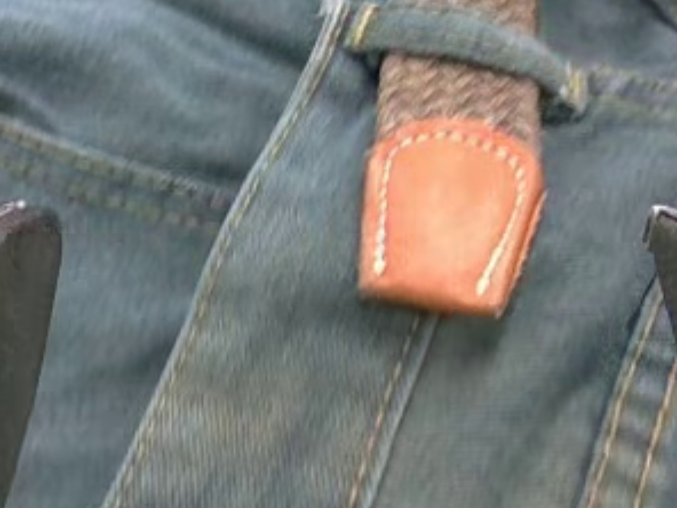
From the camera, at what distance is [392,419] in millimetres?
165

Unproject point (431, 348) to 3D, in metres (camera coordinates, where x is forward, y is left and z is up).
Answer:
(0.172, -0.017, -0.018)

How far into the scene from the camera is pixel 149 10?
219mm

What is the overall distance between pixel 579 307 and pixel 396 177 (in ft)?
0.15

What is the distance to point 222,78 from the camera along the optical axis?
0.693 ft

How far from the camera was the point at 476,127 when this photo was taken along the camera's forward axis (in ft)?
0.57

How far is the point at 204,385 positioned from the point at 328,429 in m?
0.02

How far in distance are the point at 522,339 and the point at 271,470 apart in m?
0.06

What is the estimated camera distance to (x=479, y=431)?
169mm

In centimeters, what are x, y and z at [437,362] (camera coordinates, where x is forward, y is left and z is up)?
(17.1, -1.8, -2.0)

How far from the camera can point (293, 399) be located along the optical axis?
162 millimetres

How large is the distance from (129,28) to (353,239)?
0.08 metres

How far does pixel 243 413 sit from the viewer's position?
15.9 cm

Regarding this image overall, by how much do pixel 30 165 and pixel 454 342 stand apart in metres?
0.09

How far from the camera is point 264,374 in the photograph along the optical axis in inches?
6.36

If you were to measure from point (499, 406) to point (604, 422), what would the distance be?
0.068 feet

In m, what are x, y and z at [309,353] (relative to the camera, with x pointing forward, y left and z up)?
(0.165, 0.005, -0.018)

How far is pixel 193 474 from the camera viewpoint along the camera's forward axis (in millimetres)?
152
